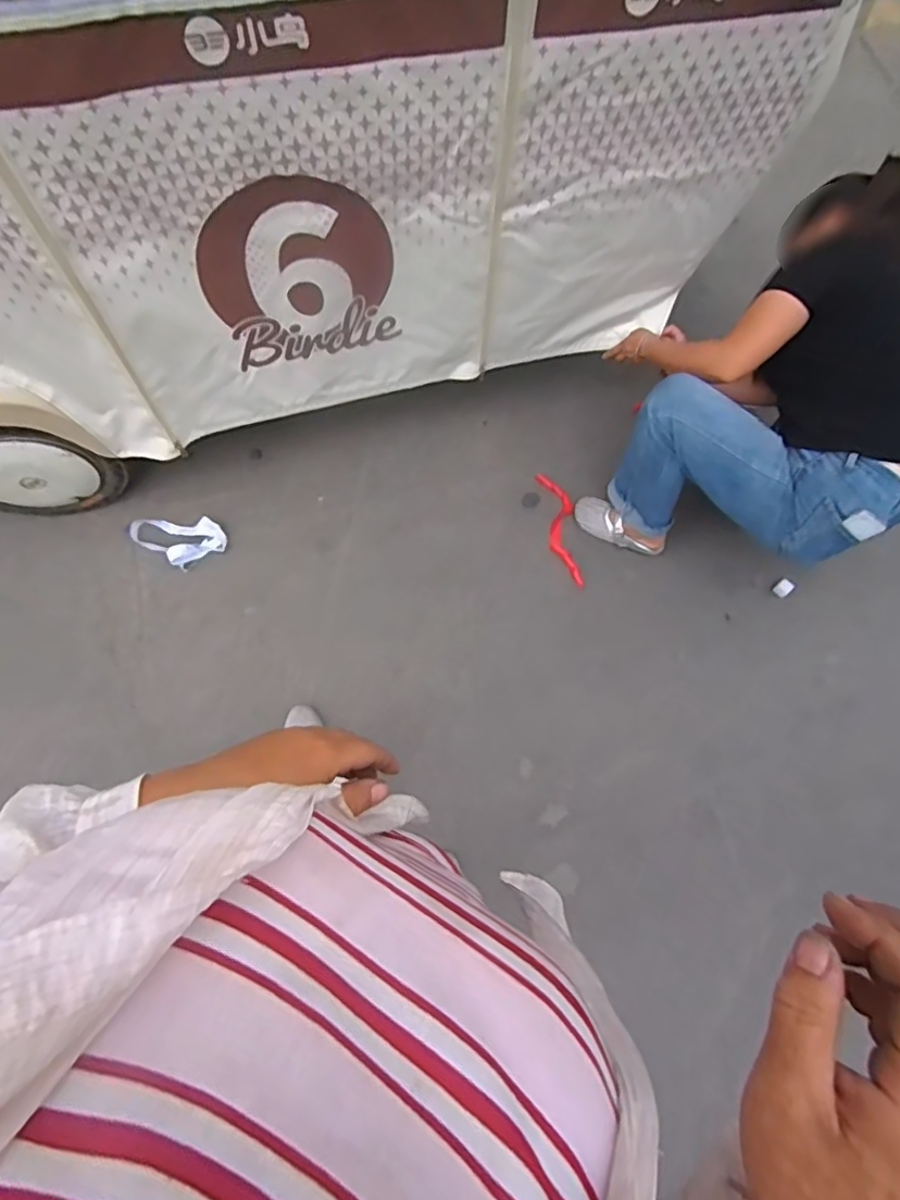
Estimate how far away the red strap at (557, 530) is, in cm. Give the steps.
Opposite edges: (536, 474), (581, 588)
Real size ≈ 31.0 cm
Apparent size = √((581 − 536)² + (588 − 474)²) = 123 px
Focal length ≈ 610 px
Depth = focal length × real size / apparent size = 610 × 31.0 / 123 = 153.7 cm
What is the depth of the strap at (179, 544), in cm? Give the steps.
Opposite edges: (132, 540), (227, 536)
Real size ≈ 23.6 cm
Apparent size = √((227 − 132)² + (540 − 536)²) = 95 px
Depth = focal length × real size / apparent size = 610 × 23.6 / 95 = 151.5 cm
